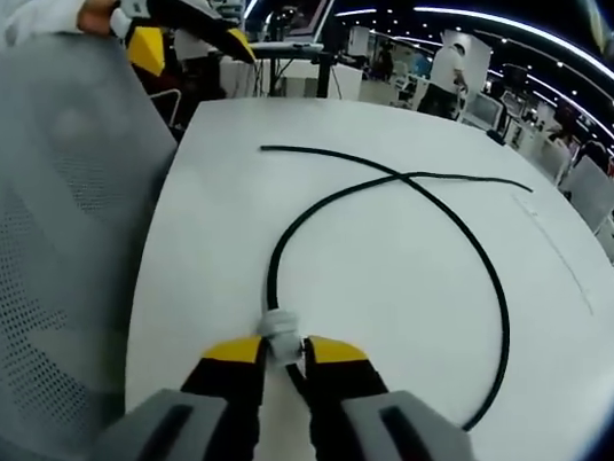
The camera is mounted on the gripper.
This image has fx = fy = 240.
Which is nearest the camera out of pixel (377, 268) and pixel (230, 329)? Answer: Pixel (230, 329)
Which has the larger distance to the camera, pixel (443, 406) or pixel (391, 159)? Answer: Pixel (391, 159)
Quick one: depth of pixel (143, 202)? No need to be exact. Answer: 9 in
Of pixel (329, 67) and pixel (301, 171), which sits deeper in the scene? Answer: Pixel (329, 67)
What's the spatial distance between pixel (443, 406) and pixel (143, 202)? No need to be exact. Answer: 13 in
